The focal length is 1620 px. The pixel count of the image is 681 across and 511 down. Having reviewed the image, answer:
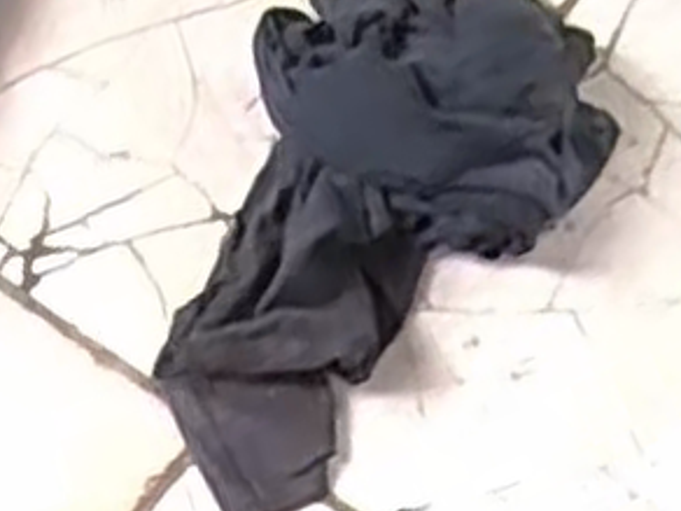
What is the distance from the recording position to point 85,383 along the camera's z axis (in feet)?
2.508

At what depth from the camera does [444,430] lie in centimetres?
76.6

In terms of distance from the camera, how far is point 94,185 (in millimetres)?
825

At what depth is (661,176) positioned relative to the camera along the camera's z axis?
2.825 feet

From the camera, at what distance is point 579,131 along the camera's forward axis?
2.815 ft

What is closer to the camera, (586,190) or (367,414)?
(367,414)

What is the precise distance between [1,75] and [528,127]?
27.9 cm

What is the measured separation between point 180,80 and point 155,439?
21.9 centimetres

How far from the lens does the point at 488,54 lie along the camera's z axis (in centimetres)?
81.3

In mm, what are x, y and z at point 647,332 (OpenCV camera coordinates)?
(149, 38, 807)

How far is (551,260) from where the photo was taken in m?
0.824

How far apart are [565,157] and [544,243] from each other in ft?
0.146

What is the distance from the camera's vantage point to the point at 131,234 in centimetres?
81.6

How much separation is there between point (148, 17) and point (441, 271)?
226 mm

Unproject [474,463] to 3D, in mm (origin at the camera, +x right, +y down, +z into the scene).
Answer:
(61, 96, 755)

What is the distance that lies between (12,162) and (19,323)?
92 millimetres

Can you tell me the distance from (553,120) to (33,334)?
0.900 feet

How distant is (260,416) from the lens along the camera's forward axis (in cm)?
75.5

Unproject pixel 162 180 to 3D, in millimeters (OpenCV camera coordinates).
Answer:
(-92, -38, 828)

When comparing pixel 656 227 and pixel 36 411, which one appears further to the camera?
pixel 656 227

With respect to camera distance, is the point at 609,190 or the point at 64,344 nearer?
the point at 64,344
